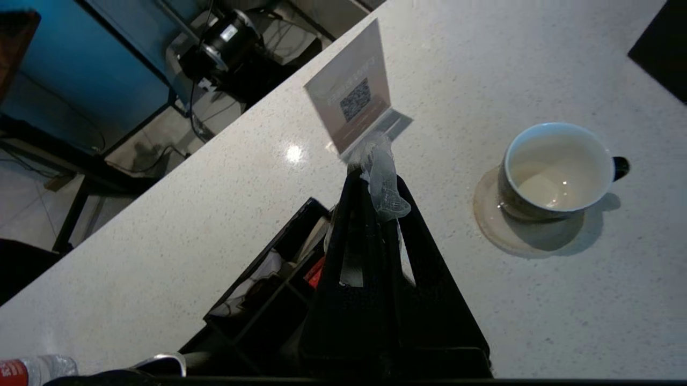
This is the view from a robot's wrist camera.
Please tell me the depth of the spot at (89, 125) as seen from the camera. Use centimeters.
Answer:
158.6 centimeters
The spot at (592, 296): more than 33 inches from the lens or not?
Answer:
no
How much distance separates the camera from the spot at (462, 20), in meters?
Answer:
0.514 meters
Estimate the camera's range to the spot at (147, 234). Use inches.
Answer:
19.9 inches
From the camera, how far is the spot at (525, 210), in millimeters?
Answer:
345 millimeters
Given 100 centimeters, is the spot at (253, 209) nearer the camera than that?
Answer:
yes
